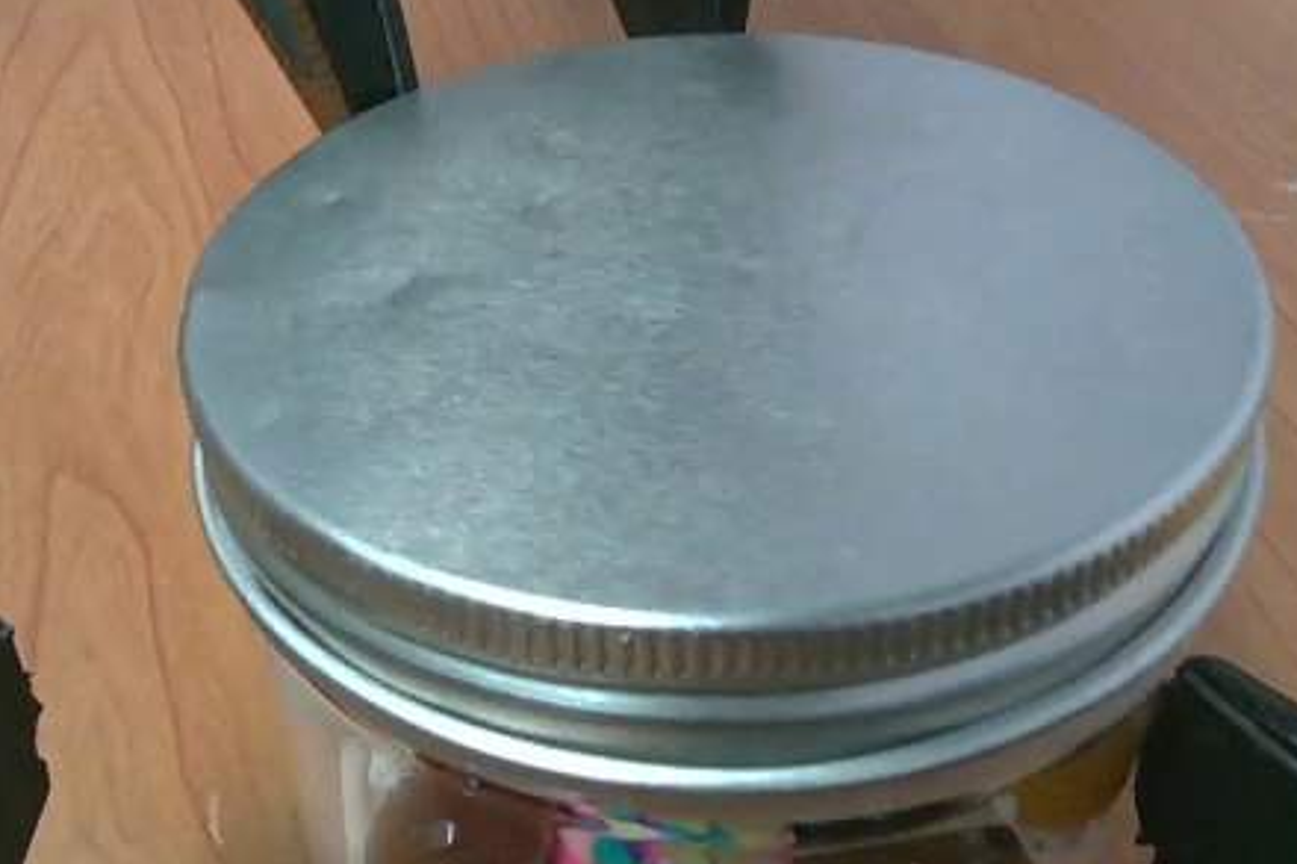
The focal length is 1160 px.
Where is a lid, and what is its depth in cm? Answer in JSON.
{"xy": [676, 402], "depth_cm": 7.8}
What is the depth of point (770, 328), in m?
0.08
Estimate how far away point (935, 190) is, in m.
0.09
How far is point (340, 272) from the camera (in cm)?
9.2
